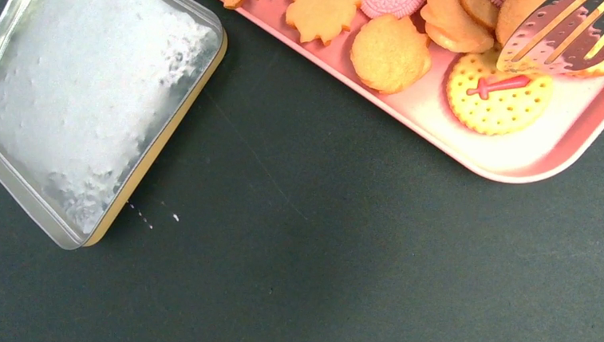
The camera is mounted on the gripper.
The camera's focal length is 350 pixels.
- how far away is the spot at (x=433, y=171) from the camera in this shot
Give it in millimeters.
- About 185 millimeters.
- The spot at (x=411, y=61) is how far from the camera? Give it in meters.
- That's 0.177 meters.
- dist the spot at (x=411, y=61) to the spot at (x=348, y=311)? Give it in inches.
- About 5.4 inches, straight-line.
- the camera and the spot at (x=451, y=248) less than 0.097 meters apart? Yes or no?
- no
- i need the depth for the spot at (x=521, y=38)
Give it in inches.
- Approximately 5.3 inches.
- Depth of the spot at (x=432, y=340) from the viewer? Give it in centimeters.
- The spot at (x=432, y=340) sits about 17.6 centimeters away.
